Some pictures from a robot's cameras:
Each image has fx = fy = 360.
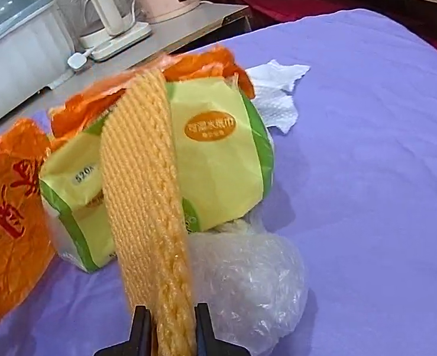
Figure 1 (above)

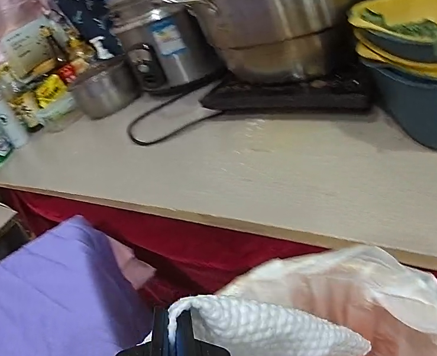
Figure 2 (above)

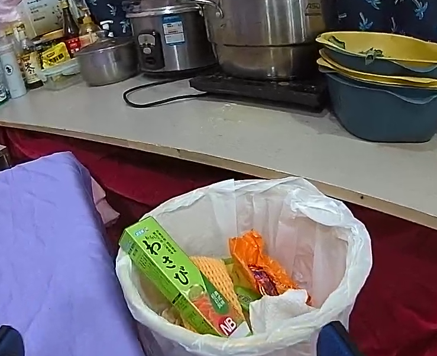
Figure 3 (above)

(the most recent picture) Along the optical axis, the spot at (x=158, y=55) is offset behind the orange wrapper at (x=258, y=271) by 45.3 cm.
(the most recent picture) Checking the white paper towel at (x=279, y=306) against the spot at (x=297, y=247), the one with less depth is the white paper towel at (x=279, y=306).
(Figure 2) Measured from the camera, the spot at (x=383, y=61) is 34.3 cm away.
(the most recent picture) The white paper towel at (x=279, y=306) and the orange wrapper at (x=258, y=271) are 9.8 cm apart.
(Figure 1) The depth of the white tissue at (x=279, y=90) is 31.1 cm.
